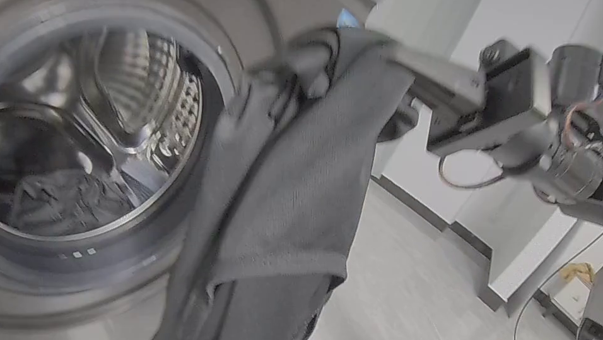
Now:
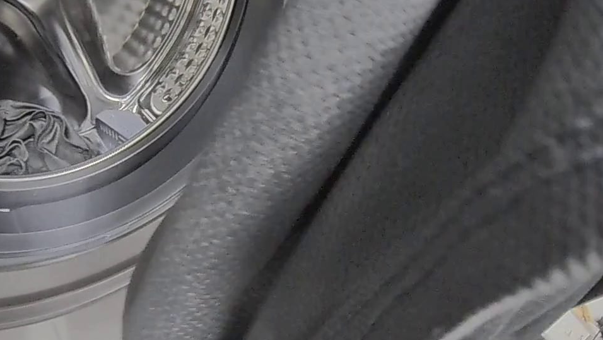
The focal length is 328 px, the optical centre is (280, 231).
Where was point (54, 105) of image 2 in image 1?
[88, 164]
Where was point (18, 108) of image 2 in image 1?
[66, 175]
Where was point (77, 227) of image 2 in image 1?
[128, 260]
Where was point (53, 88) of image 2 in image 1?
[85, 151]
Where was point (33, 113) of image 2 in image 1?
[77, 178]
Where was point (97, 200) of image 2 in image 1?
[137, 241]
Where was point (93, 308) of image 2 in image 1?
[139, 306]
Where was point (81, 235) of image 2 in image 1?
[129, 265]
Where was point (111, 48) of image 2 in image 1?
[123, 116]
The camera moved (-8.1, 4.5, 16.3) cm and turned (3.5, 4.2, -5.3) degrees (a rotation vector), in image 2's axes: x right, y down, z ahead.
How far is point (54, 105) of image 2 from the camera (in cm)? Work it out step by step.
Same point in image 1: (88, 164)
Lens distortion: too large to triangulate
Depth by eye ≈ 40.0 cm
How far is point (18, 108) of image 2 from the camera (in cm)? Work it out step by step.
Same point in image 1: (66, 175)
Lens distortion: too large to triangulate
Depth by eye ≈ 31.6 cm
